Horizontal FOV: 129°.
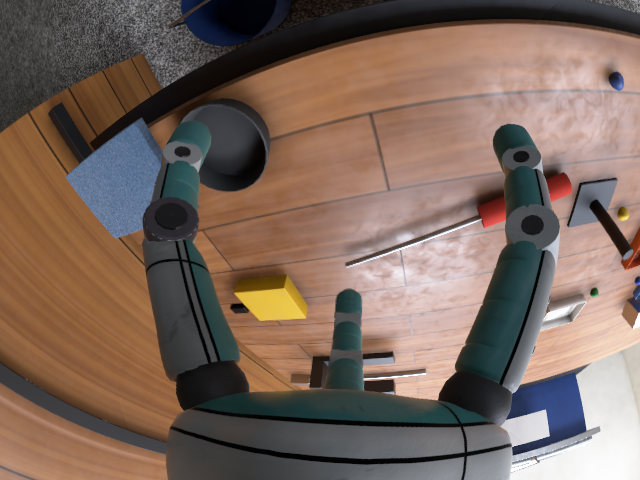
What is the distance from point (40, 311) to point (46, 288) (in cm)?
7.3

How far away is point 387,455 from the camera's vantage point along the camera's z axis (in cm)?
2.6

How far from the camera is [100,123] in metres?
0.784

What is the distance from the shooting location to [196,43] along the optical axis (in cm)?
95.9

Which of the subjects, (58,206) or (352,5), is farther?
(352,5)

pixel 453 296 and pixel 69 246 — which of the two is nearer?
pixel 453 296

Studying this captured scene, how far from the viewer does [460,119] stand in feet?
0.990

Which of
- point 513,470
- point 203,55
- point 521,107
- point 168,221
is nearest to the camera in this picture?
point 168,221

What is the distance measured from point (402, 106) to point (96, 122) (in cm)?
108.1

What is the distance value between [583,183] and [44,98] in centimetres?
252.5

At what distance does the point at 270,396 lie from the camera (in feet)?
0.131

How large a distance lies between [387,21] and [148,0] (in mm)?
1276

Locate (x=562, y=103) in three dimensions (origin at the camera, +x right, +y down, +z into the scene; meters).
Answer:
(0.324, -0.183, 0.249)

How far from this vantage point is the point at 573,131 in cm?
27.0

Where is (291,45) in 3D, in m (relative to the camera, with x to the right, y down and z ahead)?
(-0.037, -0.255, 0.310)

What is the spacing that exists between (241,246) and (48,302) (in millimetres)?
678

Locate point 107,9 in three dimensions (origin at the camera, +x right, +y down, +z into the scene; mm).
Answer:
(-1035, -1123, 765)

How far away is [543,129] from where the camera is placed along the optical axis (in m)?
0.283

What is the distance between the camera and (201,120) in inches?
13.08

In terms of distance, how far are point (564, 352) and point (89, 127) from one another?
6.906ft

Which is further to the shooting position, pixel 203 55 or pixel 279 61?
pixel 203 55

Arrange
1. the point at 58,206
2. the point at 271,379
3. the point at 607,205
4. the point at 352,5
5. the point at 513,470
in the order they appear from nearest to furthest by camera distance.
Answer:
the point at 607,205 < the point at 58,206 < the point at 352,5 < the point at 271,379 < the point at 513,470

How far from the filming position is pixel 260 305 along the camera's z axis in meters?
0.591
